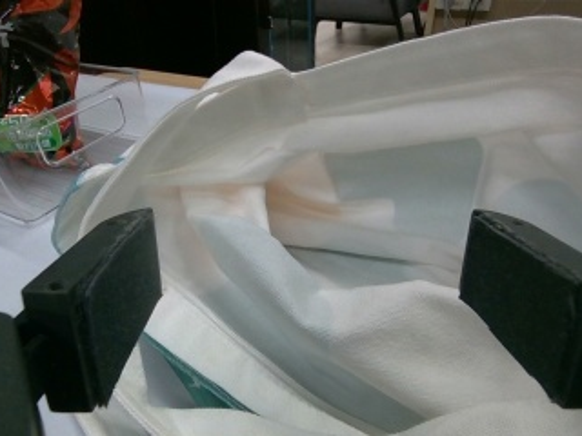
Input: Say the depth of pixel (566,84). Report lengths in m.
Output: From the lens, pixel (566,84) is about 0.168 meters away.
Input: the depth at pixel (402,22)? Report lengths in m.
Output: The picture puts pixel (402,22) at a depth of 3.320 meters.
Input: What's the depth to pixel (180,257)? Report lengths in m.
Output: Looking through the camera, pixel (180,257) is about 0.219 meters away.
Input: Give me the depth of pixel (415,29). Report lengths in m.
Output: The camera is separated from pixel (415,29) by 3.447 meters.
Input: I'd like the distance from the camera to pixel (70,222). Report lengths in m.
Output: The picture puts pixel (70,222) at a depth of 0.217 meters.
Input: Tell me the distance from the viewpoint to pixel (102,202). Report lengths in m.
Output: In camera coordinates, pixel (102,202) has a depth of 0.197 meters.
Input: Where along the depth axis is pixel (270,355), counting from the camera? Report lengths in m.
Output: Along the camera's viewing axis, pixel (270,355) is 0.183 meters out.
